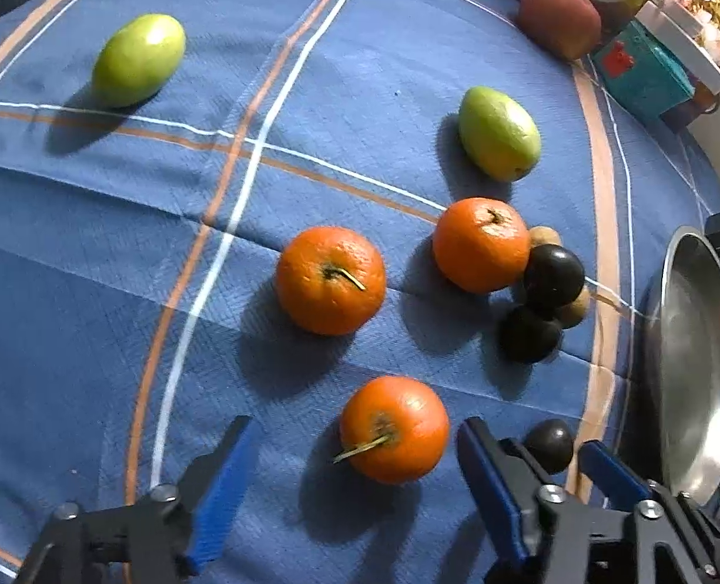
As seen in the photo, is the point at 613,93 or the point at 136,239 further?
the point at 613,93

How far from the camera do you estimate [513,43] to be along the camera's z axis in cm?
21.5

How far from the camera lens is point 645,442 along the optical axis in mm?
171

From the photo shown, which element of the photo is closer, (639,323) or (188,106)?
(188,106)

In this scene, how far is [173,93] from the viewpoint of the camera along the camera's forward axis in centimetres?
13.5

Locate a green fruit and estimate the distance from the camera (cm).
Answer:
[139,59], 10.6 cm

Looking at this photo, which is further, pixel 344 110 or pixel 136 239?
pixel 344 110

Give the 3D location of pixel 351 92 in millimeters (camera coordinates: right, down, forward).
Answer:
(-4, -100, 160)

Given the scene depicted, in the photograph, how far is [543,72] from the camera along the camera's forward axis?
215mm

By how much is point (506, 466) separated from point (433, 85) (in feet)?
0.61

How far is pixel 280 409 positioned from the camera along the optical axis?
0.12 metres

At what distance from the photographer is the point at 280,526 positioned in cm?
11.0

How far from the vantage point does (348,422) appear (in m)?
0.11

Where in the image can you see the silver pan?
(701, 393)

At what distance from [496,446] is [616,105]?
34.8 centimetres

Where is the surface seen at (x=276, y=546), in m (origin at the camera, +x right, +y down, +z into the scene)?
(-0.031, 0.094, 0.107)

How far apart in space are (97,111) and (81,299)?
9.4 centimetres

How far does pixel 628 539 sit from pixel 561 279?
0.10m

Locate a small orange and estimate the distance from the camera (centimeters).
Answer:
(394, 429), 10.4 centimeters

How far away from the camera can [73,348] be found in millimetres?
103
